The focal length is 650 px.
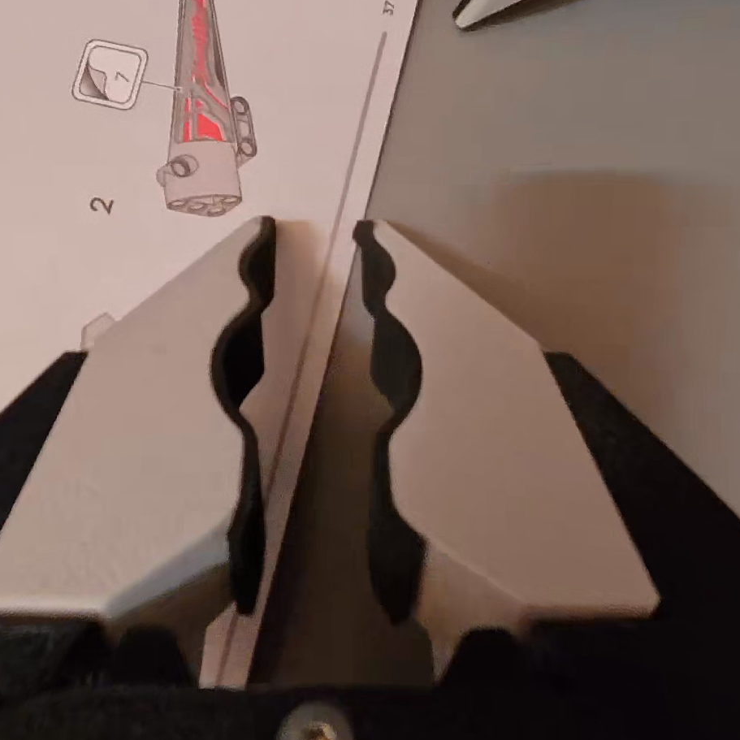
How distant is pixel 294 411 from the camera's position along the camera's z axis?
15.1 centimetres

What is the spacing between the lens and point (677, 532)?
76 mm

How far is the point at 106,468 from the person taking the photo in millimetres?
77

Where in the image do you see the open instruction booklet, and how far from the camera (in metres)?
[65, 192], 0.148 metres

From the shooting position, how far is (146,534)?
0.07 meters

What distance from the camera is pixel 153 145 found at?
150 mm

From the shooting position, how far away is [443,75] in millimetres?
154

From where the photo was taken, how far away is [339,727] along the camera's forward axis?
2.19 inches
